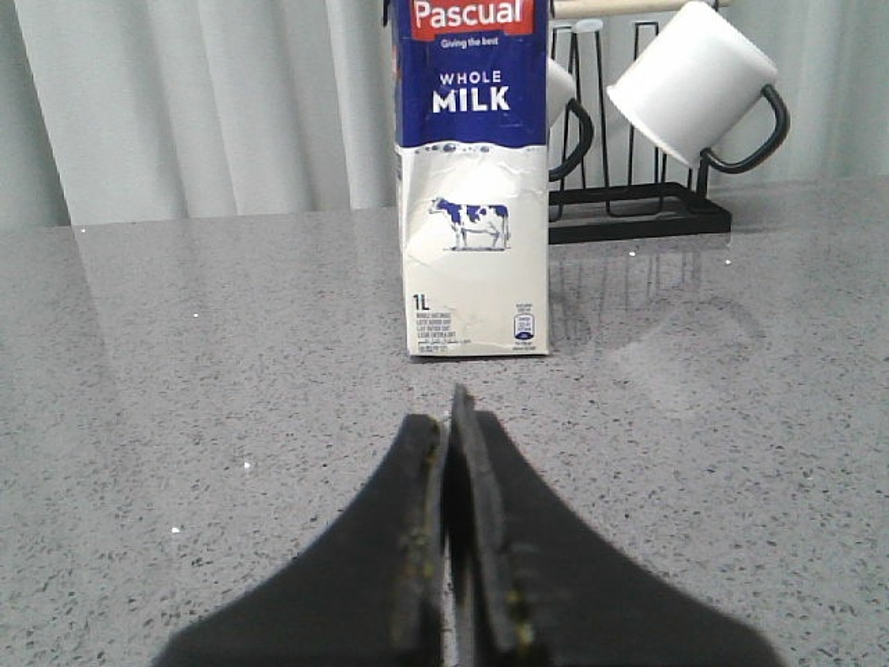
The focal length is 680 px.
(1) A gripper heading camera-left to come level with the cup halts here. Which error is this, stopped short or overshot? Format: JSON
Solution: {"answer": "overshot"}
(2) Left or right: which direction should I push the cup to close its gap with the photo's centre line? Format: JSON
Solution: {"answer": "left"}
